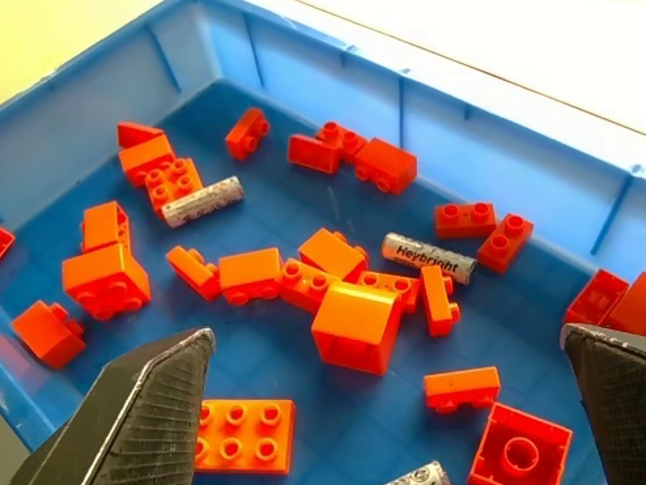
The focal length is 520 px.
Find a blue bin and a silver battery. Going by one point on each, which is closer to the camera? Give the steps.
Blue bin: pixel (208, 56), depth ≈ 34.8 cm
Silver battery: pixel (403, 250), depth ≈ 25.8 cm
Depths: 25.8 < 34.8
Closer to the camera: silver battery
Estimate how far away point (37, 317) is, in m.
0.26
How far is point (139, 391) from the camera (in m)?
0.07
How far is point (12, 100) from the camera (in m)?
0.28
